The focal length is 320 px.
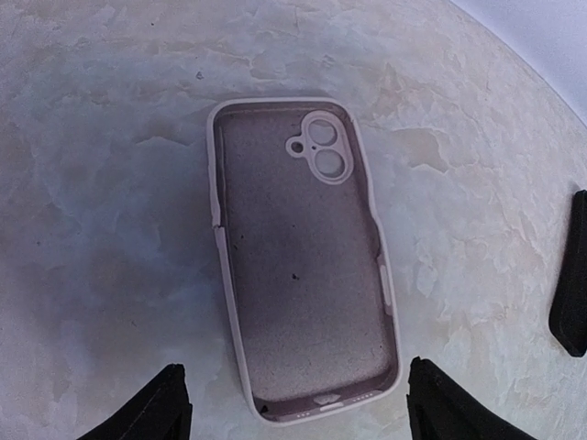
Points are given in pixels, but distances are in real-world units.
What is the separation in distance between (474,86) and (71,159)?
278 millimetres

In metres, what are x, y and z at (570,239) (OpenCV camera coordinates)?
(0.246, 0.017, 0.215)

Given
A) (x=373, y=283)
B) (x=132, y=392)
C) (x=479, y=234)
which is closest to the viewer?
(x=132, y=392)

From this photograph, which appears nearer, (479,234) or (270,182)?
(270,182)

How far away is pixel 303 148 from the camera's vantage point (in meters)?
0.160

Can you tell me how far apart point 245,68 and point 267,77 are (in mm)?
13

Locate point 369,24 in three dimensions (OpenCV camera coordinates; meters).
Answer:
(0.053, -0.140, 0.198)

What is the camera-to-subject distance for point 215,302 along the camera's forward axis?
5.34 inches

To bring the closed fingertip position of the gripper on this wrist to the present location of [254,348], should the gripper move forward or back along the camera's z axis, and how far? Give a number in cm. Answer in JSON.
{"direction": "forward", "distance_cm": 4.0}

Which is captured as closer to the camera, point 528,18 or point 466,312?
point 466,312

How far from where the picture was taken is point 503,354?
0.174m

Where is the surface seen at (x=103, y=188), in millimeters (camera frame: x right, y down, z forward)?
(-88, -15, 131)

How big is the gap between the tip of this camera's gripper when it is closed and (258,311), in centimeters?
4.8

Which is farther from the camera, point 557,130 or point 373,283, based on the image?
point 557,130

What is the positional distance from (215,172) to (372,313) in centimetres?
10.1

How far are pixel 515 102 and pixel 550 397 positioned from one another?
0.857 feet

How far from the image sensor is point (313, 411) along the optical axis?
0.444 ft

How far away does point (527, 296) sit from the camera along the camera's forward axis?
0.622ft

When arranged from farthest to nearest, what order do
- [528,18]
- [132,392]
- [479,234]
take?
1. [528,18]
2. [479,234]
3. [132,392]

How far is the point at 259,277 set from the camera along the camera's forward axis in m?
0.141

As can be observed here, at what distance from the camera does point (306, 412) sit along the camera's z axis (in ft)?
0.440

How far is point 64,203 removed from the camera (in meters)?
0.124

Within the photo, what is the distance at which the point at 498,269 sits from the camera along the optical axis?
0.606ft

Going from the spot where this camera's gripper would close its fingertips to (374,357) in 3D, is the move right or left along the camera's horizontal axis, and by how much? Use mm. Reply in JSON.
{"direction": "right", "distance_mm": 38}

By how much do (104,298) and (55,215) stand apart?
0.150 feet

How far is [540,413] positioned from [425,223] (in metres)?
0.202

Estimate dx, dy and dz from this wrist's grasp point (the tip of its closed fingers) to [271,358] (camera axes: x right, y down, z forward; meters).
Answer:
(-0.012, 0.011, 0.041)
